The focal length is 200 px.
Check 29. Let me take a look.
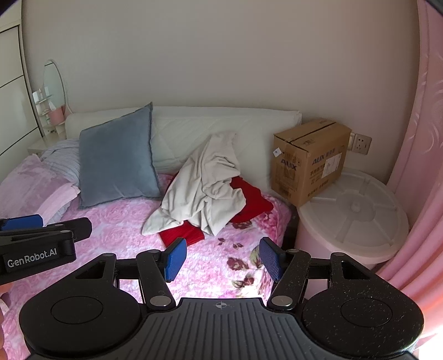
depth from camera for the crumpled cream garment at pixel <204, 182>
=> 26 inches
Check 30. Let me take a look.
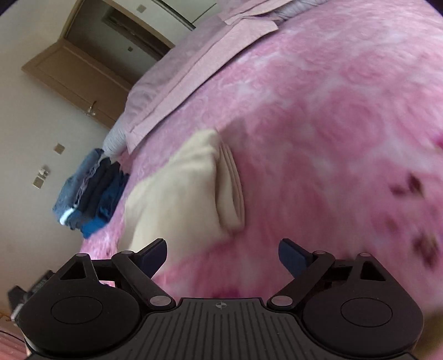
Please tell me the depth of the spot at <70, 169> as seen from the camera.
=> 54 inches
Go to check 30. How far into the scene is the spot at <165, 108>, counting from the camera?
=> 26 inches
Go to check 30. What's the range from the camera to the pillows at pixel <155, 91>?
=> 26 inches
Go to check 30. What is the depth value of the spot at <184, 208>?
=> 9 inches
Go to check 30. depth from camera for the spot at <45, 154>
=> 48 inches
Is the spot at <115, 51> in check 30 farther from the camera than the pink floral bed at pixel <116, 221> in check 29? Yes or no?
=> Yes
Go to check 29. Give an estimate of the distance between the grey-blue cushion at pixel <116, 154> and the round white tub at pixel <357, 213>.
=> 38 inches
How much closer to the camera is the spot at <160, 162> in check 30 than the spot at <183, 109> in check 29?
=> 10 inches
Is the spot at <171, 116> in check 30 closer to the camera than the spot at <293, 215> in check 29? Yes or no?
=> Yes
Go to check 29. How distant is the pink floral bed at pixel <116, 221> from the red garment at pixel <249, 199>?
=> 20 inches
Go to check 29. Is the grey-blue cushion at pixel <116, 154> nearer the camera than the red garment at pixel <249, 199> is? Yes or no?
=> No
